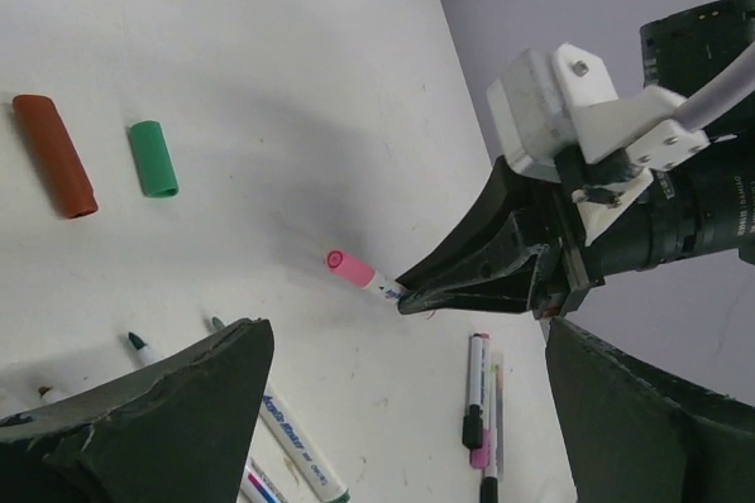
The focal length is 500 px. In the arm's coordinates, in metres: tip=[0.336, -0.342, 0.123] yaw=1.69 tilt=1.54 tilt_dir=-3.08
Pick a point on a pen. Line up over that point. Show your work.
Pen: at (478, 343)
Going straight down, the gripper lands at: (186, 394)
Error right in the picture ≈ 0.256 m
Error up in the picture ≈ 0.135 m
Picture right, in the arm's axes = (cos(yaw), sin(yaw)) = (cos(1.69), sin(1.69)) = (-0.119, 0.993)
Picture up, in the arm's axes = (-sin(yaw), cos(yaw)) = (-0.993, -0.119)
Move = error right × picture right + error up × picture up = 0.256 × (-0.119, 0.993) + 0.135 × (-0.993, -0.119) = (-0.165, 0.238) m
New position = tip + move = (0.336, -0.342) + (-0.165, 0.238) = (0.171, -0.104) m
Distance to move = √((-0.165)² + 0.238²) = 0.290 m
Lined up already (within 0.02 m)? 0.290 ≥ 0.02, so no
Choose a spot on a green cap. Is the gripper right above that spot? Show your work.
Green cap: at (153, 162)
Going straight down, the gripper lands at: (186, 394)
Error right in the picture ≈ -0.051 m
Error up in the picture ≈ 0.080 m
Picture right, in the arm's axes = (cos(yaw), sin(yaw)) = (cos(1.69), sin(1.69)) = (-0.119, 0.993)
Picture up, in the arm's axes = (-sin(yaw), cos(yaw)) = (-0.993, -0.119)
Move = error right × picture right + error up × picture up = -0.051 × (-0.119, 0.993) + 0.080 × (-0.993, -0.119) = (-0.073, -0.060) m
New position = tip + move = (0.336, -0.342) + (-0.073, -0.060) = (0.263, -0.402) m
Distance to move = √((-0.073)² + (-0.060)²) = 0.094 m
Lined up (within 0.02 m)? 0.094 ≥ 0.02, so no
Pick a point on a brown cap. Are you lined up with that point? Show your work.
Brown cap: at (38, 115)
Going straight down, the gripper lands at: (186, 394)
Error right in the picture ≈ -0.091 m
Error up in the picture ≈ 0.065 m
Picture right, in the arm's axes = (cos(yaw), sin(yaw)) = (cos(1.69), sin(1.69)) = (-0.119, 0.993)
Picture up, in the arm's axes = (-sin(yaw), cos(yaw)) = (-0.993, -0.119)
Move = error right × picture right + error up × picture up = -0.091 × (-0.119, 0.993) + 0.065 × (-0.993, -0.119) = (-0.054, -0.098) m
New position = tip + move = (0.336, -0.342) + (-0.054, -0.098) = (0.282, -0.440) m
Distance to move = √((-0.054)² + (-0.098)²) = 0.112 m
Lined up (within 0.02 m)? 0.112 ≥ 0.02, so no
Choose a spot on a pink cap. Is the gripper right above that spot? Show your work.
Pink cap: at (342, 263)
Going straight down, the gripper lands at: (186, 394)
Error right in the picture ≈ 0.040 m
Error up in the picture ≈ 0.076 m
Picture right, in the arm's axes = (cos(yaw), sin(yaw)) = (cos(1.69), sin(1.69)) = (-0.119, 0.993)
Picture up, in the arm's axes = (-sin(yaw), cos(yaw)) = (-0.993, -0.119)
Move = error right × picture right + error up × picture up = 0.040 × (-0.119, 0.993) + 0.076 × (-0.993, -0.119) = (-0.080, 0.031) m
New position = tip + move = (0.336, -0.342) + (-0.080, 0.031) = (0.256, -0.311) m
Distance to move = √((-0.080)² + 0.031²) = 0.086 m
Lined up (within 0.02 m)? 0.086 ≥ 0.02, so no
